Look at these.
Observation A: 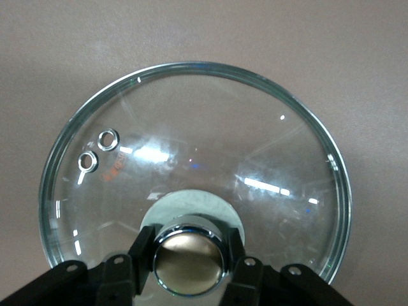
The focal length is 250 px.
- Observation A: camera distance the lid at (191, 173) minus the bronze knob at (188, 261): 54 millimeters.
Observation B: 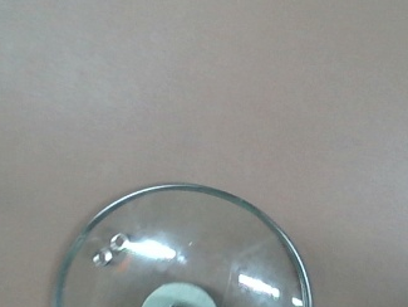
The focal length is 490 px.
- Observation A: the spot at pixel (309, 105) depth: 186 millimeters.
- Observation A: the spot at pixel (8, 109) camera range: 195 millimeters.
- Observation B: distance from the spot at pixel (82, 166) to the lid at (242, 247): 167 millimeters.
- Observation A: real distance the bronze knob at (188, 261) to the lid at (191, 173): 71 millimeters.
